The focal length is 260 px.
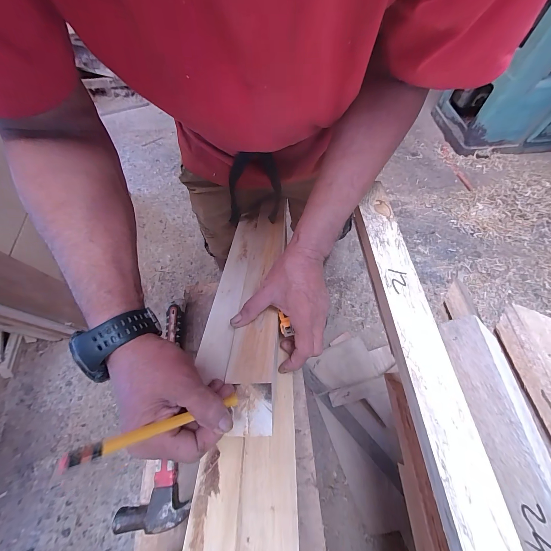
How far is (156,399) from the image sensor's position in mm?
214

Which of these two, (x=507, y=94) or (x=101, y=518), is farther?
(x=507, y=94)

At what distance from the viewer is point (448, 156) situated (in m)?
1.502

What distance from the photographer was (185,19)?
0.183 metres

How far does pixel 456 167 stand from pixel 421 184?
244 mm

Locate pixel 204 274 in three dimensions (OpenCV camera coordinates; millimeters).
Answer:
(-332, -3, 1227)

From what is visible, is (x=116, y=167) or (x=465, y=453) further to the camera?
(x=116, y=167)

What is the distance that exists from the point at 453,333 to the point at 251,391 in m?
0.251

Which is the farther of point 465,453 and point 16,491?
point 16,491

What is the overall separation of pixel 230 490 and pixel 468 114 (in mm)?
2104

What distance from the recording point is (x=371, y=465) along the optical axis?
0.849 meters

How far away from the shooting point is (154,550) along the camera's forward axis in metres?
0.354

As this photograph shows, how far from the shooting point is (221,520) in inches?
9.54

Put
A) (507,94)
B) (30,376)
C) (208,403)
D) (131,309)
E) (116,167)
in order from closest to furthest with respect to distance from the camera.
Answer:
(208,403) < (131,309) < (116,167) < (30,376) < (507,94)

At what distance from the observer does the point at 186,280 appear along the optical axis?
1.211 meters

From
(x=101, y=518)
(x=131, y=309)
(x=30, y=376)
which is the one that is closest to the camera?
(x=131, y=309)

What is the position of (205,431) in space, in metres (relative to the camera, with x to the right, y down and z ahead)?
(-0.064, 0.142, 0.237)

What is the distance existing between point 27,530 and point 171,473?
0.956m

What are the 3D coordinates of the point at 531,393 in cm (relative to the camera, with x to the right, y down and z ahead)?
(27.8, 12.7, 28.4)

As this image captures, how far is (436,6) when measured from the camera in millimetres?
183

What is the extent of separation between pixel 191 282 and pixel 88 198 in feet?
3.224

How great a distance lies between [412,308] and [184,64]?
0.330 meters

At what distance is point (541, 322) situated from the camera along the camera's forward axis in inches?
12.98
